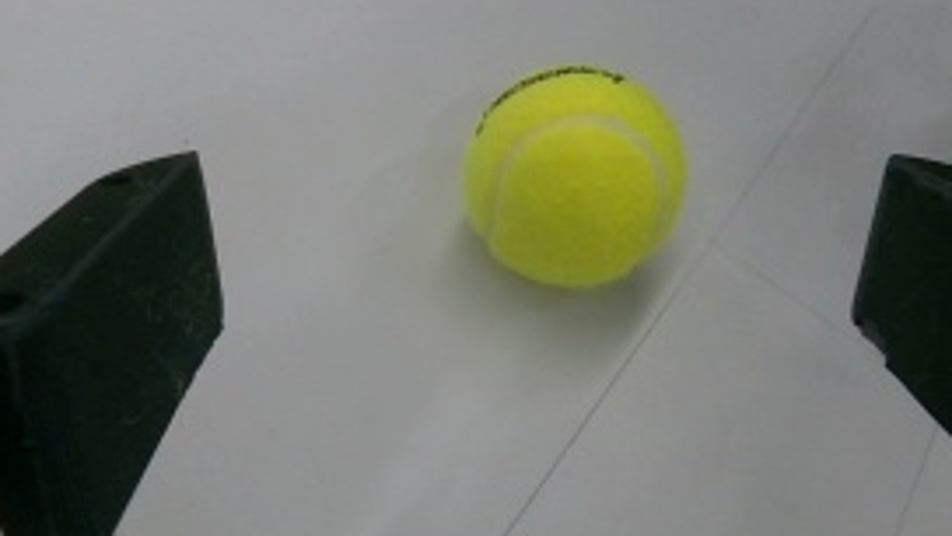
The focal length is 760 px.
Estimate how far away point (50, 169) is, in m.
0.240
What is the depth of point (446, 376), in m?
0.225
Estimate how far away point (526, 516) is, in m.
0.206
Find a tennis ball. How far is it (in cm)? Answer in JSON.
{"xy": [575, 159], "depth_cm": 20.2}
